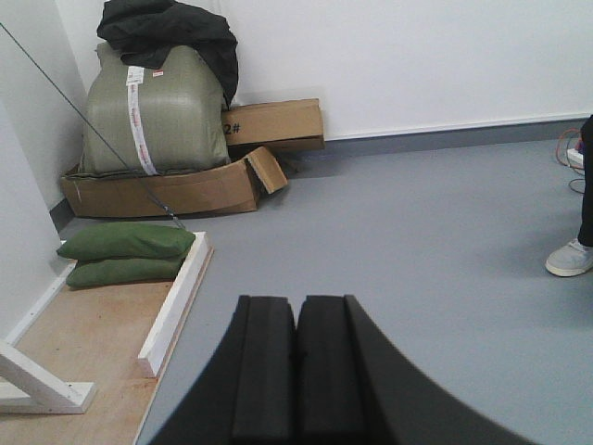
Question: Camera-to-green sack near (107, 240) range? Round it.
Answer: 1.7 m.

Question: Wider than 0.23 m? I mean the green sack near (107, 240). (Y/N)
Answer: N.

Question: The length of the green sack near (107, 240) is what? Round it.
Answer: 0.5 m.

